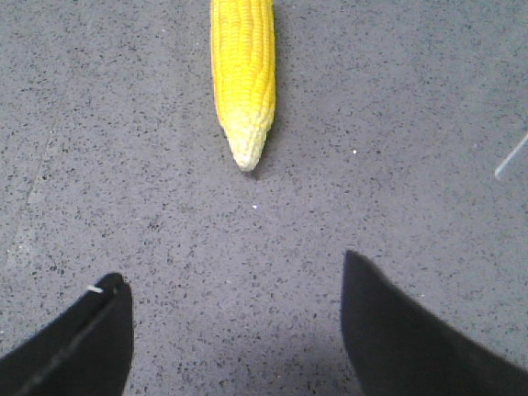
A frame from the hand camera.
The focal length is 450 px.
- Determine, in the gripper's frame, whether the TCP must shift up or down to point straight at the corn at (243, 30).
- up
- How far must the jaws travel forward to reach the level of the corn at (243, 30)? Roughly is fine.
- 25 centimetres
